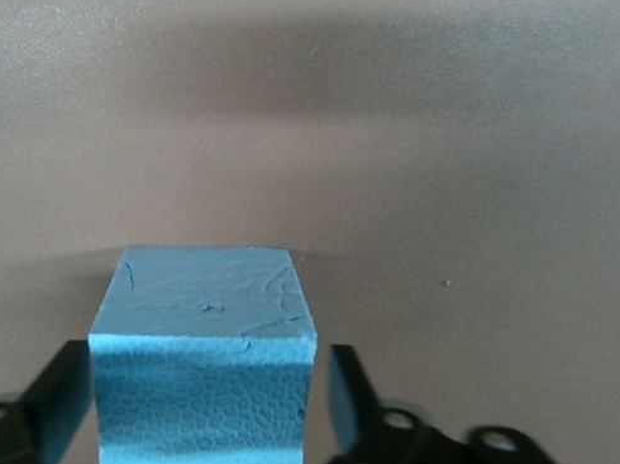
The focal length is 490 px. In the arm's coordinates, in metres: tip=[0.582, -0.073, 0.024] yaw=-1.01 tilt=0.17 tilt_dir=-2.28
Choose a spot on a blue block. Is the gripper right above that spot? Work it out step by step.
Blue block: pixel (204, 373)
Where the gripper would land: (209, 380)
Gap right in the image ≈ 0.000 m
Gap up in the image ≈ 0.026 m
Image right, in the arm's axes = (cos(yaw), sin(yaw)) = (cos(-1.01), sin(-1.01)) = (0.532, -0.847)
Image up, in the arm's axes = (-sin(yaw), cos(yaw)) = (0.847, 0.532)
Move = gap right * image right + gap up * image up = 0.000 * (0.532, -0.847) + 0.026 * (0.847, 0.532) = (0.022, 0.014) m
Goal = tip + move = (0.582, -0.073) + (0.022, 0.014) = (0.604, -0.059) m
Distance to move = sqrt(0.022^2 + 0.014^2) = 0.026 m
Lined up (within 0.02 m)? 0.026 >= 0.02, so no
